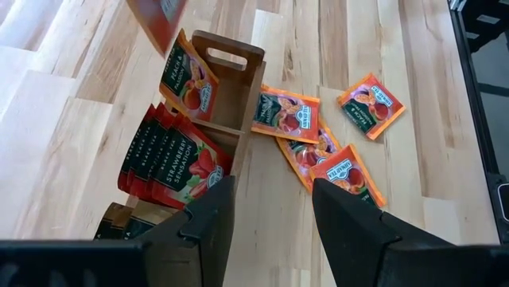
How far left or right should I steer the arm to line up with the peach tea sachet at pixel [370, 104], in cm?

right by 13.1 cm

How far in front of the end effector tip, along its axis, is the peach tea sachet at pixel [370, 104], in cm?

22.2 cm

